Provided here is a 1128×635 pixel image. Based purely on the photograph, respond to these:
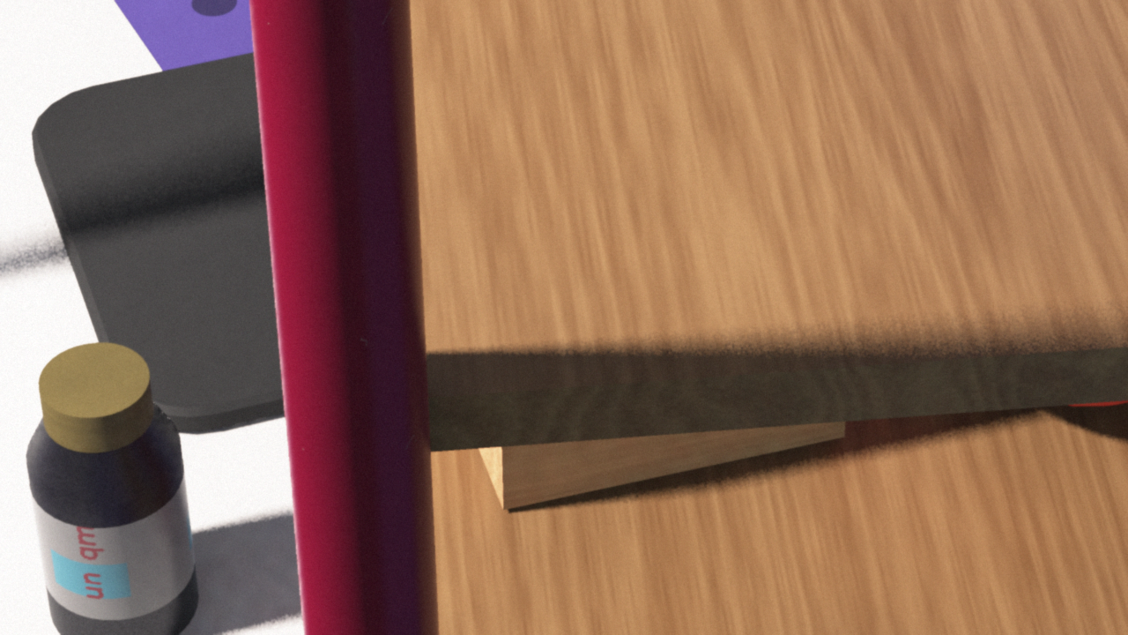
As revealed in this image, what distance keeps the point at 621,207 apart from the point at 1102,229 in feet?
0.24

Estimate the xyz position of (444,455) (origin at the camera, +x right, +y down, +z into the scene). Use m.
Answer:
(-0.026, 0.030, 0.731)

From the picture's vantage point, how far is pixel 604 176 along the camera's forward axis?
52.5cm

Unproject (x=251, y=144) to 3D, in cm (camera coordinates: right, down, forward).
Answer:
(-10.3, -5.7, 109.5)

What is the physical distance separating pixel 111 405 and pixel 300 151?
0.46 meters

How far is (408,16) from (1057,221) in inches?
5.01

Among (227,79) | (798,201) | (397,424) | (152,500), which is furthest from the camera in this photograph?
(227,79)

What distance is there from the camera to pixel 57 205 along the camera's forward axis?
3.522 feet

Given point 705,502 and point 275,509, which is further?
point 275,509

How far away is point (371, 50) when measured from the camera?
0.43 m

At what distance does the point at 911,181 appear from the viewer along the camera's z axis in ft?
1.72

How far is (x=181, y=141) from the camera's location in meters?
1.10

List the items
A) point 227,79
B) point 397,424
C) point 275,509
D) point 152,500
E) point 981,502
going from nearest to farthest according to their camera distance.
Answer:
point 397,424, point 981,502, point 152,500, point 275,509, point 227,79

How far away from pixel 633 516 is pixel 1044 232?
0.22m

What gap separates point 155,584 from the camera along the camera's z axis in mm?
926

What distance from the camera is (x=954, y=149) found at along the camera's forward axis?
529 mm

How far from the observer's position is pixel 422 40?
0.55m

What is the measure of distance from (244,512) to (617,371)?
0.50 meters

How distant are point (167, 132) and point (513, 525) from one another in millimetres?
418

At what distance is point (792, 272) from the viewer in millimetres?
507

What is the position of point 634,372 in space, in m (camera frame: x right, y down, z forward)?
(0.010, 0.008, 0.491)

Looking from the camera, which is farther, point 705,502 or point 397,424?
point 705,502

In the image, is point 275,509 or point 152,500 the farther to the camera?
point 275,509
